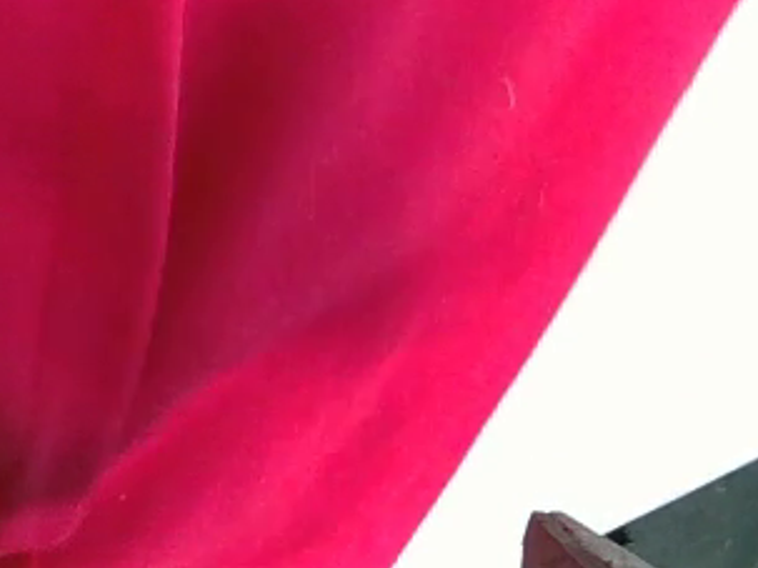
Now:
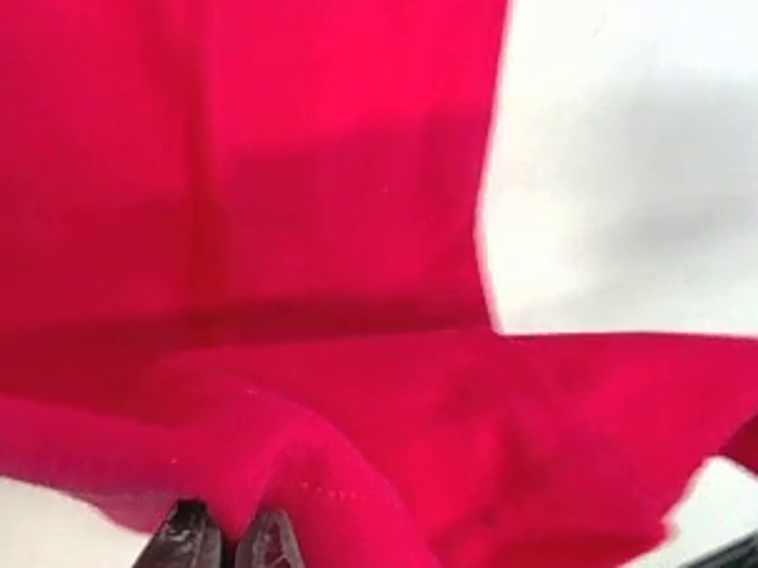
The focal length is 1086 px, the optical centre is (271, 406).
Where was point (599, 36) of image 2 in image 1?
out of view
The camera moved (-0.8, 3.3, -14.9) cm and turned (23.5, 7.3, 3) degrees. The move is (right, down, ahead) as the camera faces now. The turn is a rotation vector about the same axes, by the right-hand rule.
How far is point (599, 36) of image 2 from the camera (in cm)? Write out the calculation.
Same point in image 1: out of view, so can't triangulate
Estimated depth ≈ 34.7 cm
